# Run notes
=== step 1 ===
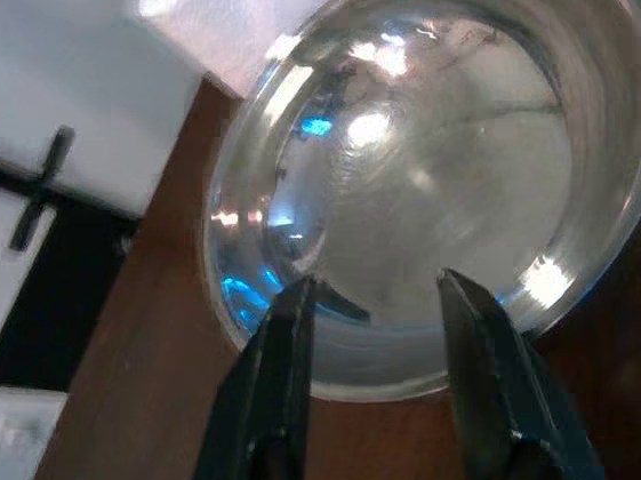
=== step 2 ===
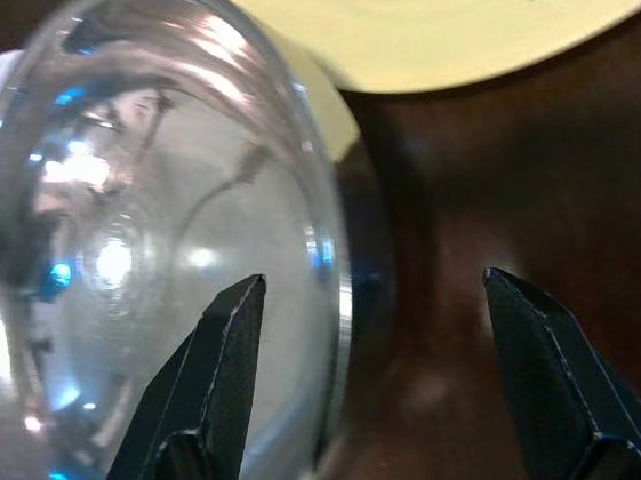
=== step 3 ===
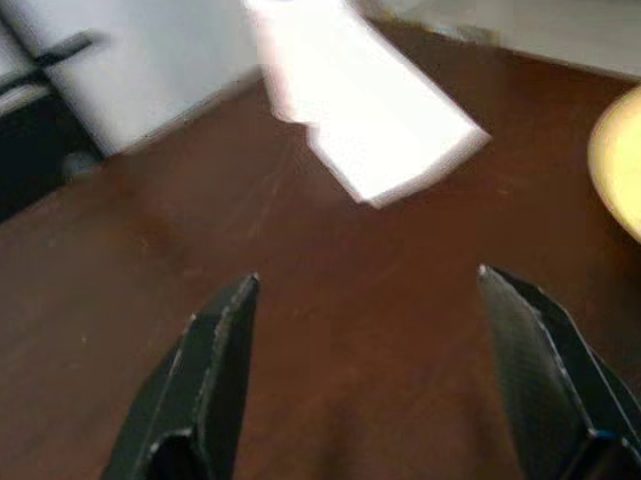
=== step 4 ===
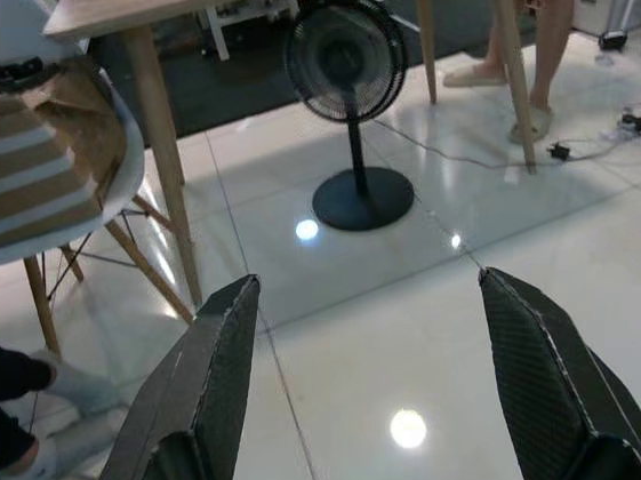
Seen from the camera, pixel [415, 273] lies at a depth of 47.0 inches.
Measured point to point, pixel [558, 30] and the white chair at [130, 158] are 51.6 inches apart.
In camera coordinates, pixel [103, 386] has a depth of 41.9 inches.
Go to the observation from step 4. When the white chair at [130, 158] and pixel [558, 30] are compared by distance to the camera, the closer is the white chair at [130, 158].
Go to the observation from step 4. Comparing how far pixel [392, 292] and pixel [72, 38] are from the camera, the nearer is pixel [72, 38].
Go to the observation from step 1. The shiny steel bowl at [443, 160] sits 7.0 inches from the camera.
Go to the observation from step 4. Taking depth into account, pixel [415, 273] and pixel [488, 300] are 43.6 inches apart.
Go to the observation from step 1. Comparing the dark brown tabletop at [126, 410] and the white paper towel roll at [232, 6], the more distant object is the dark brown tabletop.
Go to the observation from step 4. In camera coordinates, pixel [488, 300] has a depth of 4.3 inches.
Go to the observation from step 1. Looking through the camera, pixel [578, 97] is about 5.6 inches away.
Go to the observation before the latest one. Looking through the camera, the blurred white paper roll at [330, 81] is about 13.6 inches away.
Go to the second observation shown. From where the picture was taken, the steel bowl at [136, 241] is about 7.3 inches away.
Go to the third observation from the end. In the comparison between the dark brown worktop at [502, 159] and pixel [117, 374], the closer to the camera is the dark brown worktop at [502, 159].
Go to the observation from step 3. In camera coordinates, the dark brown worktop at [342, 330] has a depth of 9.6 inches.
